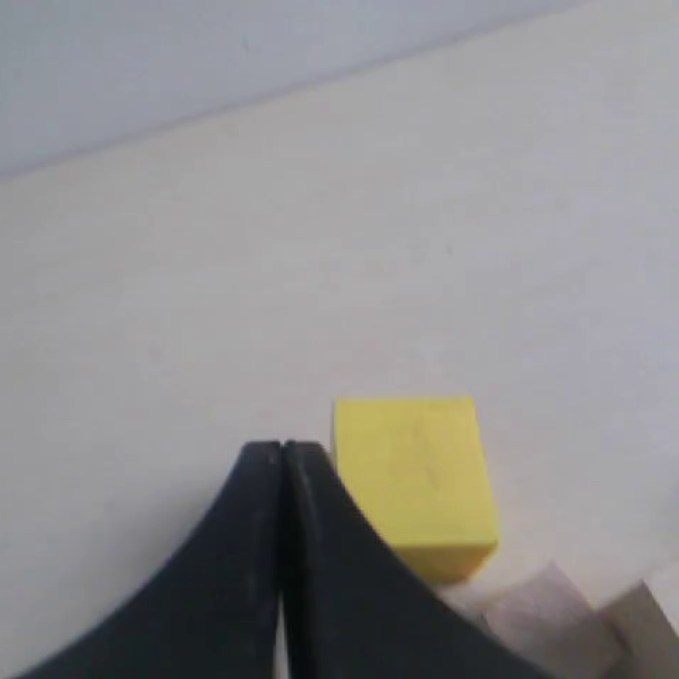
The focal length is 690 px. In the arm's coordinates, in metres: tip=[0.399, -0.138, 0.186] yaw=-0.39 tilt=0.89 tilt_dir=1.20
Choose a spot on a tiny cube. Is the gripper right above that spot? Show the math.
Tiny cube: at (408, 453)
Spot straight below the gripper: (298, 631)
Error right in the picture: about 0.045 m
Error up in the picture: about 0.059 m
Picture right, in the arm's axes = (cos(yaw), sin(yaw)) = (cos(-0.39), sin(-0.39)) = (0.925, -0.380)
Picture up, in the arm's axes = (-sin(yaw), cos(yaw)) = (0.380, 0.925)
Move = error right * picture right + error up * picture up = 0.045 * (0.925, -0.380) + 0.059 * (0.380, 0.925) = (0.064, 0.037) m
Goal = tip + move = (0.399, -0.138) + (0.064, 0.037) = (0.463, -0.101) m
Length of the move = sqrt(0.064^2 + 0.037^2) = 0.074 m
Lined up (within 0.02 m)? 0.074 >= 0.02, so no
